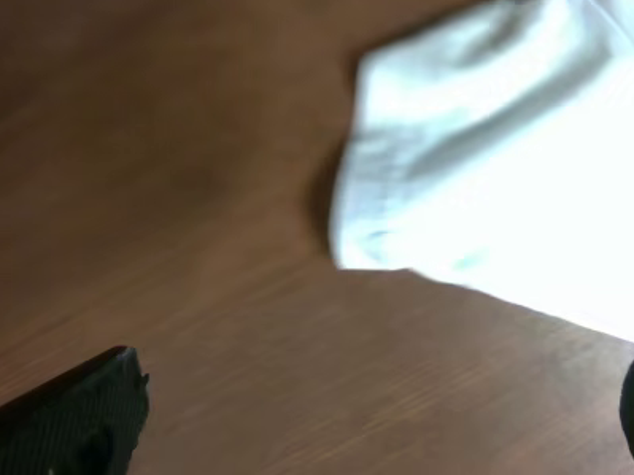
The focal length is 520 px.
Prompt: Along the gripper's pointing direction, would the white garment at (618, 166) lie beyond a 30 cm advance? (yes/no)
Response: No

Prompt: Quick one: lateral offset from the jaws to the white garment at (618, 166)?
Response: Right 9.7 cm

